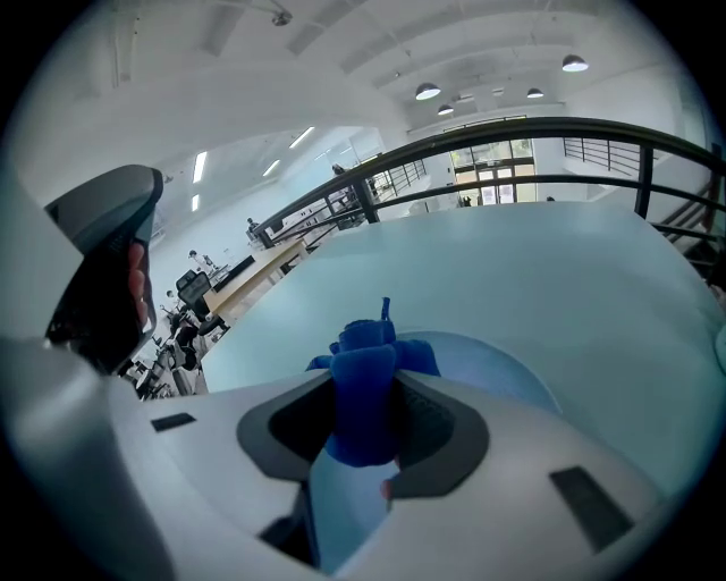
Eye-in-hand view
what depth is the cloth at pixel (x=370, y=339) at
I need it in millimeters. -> about 101 mm
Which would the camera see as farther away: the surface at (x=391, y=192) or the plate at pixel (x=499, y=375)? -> the surface at (x=391, y=192)
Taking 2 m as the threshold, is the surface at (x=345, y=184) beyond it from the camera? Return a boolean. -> false
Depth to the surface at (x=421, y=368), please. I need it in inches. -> about 4.0 in
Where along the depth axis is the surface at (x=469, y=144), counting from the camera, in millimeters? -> about 489 mm
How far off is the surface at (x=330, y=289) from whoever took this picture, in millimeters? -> about 403 mm
